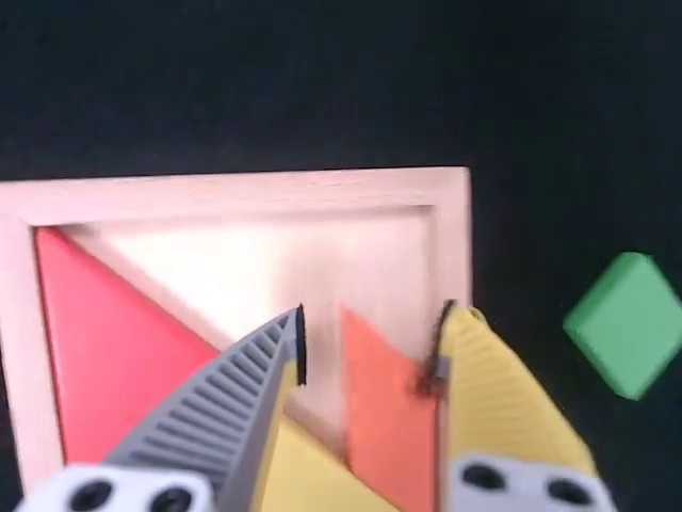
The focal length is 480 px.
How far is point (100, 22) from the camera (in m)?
0.117
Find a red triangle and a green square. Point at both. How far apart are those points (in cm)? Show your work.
Red triangle: pixel (391, 421), depth ≈ 14.3 cm
Green square: pixel (626, 324), depth ≈ 15.1 cm
Difference across the image ≈ 7.9 cm
Depth difference = 15.1 − 14.3 = 0.8 cm
Total distance = √(difference across the image² + depth difference²) = √(7.9² + 0.8²) = 7.9 cm
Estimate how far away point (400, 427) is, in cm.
14.3
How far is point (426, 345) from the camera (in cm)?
14.5
